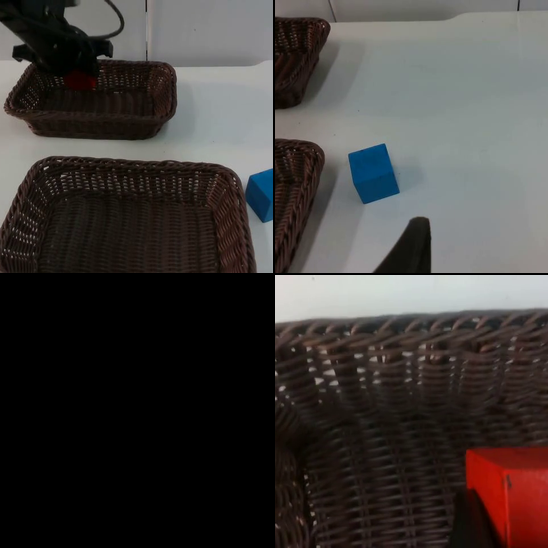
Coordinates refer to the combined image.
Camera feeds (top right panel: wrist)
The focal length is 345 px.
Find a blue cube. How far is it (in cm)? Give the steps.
Pixel: (374, 172)
Edge pixels: (364, 148), (380, 199)
Size in the image = sqrt((380 - 364)**2 + (199 - 148)**2) = 53 px
True size ~ 6.8 cm
Distance from the camera = focal length * true size / size in the image = 345 * 6.8 / 53 = 44.3 cm
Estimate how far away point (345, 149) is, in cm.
50.8
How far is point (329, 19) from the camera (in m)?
0.768
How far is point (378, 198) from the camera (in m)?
0.445
